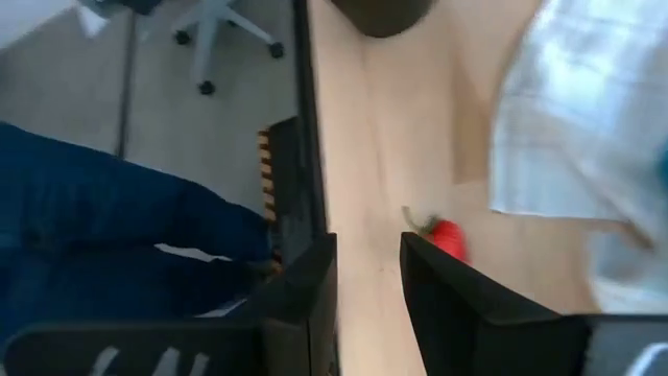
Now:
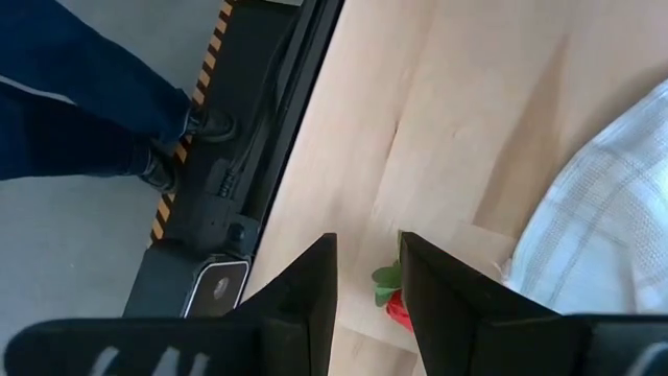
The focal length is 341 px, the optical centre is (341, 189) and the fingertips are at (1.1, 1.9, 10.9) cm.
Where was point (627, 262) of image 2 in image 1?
[567, 155]
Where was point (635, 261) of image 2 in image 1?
[573, 154]
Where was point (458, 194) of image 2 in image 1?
[437, 171]
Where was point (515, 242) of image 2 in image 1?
[489, 181]
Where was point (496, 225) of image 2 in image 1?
[470, 176]
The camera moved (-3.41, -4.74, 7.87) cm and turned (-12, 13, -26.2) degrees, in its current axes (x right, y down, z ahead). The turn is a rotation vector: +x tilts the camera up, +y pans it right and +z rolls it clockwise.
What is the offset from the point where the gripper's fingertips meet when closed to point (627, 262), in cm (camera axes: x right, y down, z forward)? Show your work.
Match in image 1: (567, 155)
Lens distortion: small
Corrected for the turn = (567, 155) rotated by (12, -13, 26.2) degrees = (481, 169)
Shift in x = 481 - 627 = -146 px
Pixels from centre = 481 - 341 = 140 px
Depth = (focal length * move right - pixels from centre * move ahead) / shift = (341 * (-3.41) - 140 * 7.87) / (-146) = (-1162.81 - 1101.8) / (-146) = -2264.61 / (-146) = 15.5 cm
Right of the camera: about 13.2 cm
Down from the camera: about 3.4 cm
Offset = (right, down, depth) - fingertips = (13.2, 3.4, 15.5) - (1.1, 1.9, 10.9) = (12.1, 1.5, 4.6) cm
Between the fingers? no
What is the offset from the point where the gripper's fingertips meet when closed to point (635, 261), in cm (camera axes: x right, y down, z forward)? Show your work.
Match in image 1: (573, 154)
Lens distortion: small
Corrected for the turn = (573, 154) rotated by (12, -13, 26.2) degrees = (485, 171)
Shift in x = 485 - 635 = -150 px
Pixels from centre = 485 - 341 = 144 px
Depth = (focal length * move right - pixels from centre * move ahead) / shift = (341 * (-3.41) - 144 * 7.87) / (-150) = (-1162.81 - 1133.28) / (-150) = -2296.09 / (-150) = 15.3 cm
Right of the camera: about 13.4 cm
Down from the camera: about 3.3 cm
Offset = (right, down, depth) - fingertips = (13.4, 3.3, 15.3) - (1.1, 1.9, 10.9) = (12.3, 1.4, 4.4) cm
Between the fingers? no
